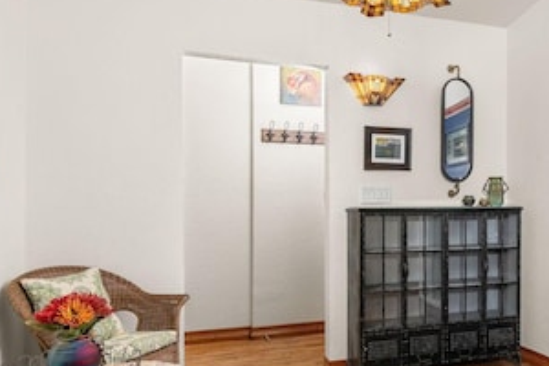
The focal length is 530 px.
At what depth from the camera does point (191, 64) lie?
5214mm

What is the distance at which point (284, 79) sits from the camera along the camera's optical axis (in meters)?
5.32

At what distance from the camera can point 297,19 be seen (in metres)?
4.00

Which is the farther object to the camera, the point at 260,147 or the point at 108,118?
the point at 260,147

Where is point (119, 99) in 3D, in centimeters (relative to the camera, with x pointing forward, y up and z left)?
(381, 53, 95)

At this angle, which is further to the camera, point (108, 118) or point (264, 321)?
point (264, 321)

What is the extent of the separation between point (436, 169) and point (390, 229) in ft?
2.44

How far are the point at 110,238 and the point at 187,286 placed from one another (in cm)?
153

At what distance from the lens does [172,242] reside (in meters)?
3.80

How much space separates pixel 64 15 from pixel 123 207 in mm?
1244

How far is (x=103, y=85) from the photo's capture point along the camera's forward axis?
149 inches

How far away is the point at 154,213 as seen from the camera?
380 cm

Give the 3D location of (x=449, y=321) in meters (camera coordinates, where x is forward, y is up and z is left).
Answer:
(3.68, -1.01, -1.27)

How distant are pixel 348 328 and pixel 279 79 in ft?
8.42

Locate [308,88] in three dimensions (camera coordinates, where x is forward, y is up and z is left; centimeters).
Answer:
(538, 92, -37)

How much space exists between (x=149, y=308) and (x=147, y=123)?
121 cm

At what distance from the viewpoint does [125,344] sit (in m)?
3.00

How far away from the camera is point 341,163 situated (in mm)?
3983

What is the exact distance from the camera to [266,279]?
5.22m

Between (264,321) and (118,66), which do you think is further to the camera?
(264,321)

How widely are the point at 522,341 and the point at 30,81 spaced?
3.91 m
